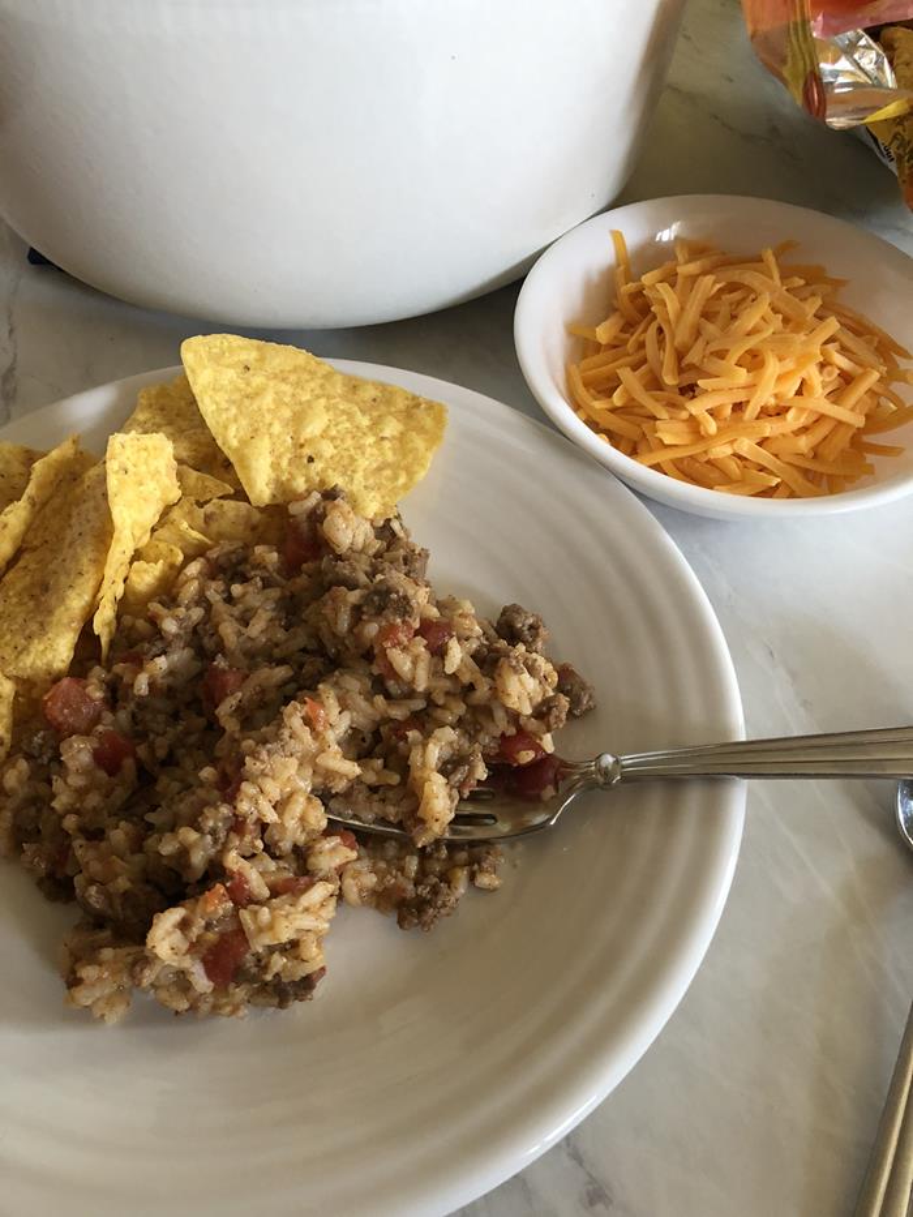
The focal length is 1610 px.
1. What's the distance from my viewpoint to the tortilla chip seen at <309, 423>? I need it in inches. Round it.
15 inches or so.
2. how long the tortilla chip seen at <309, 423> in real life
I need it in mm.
Roughly 63 millimeters.
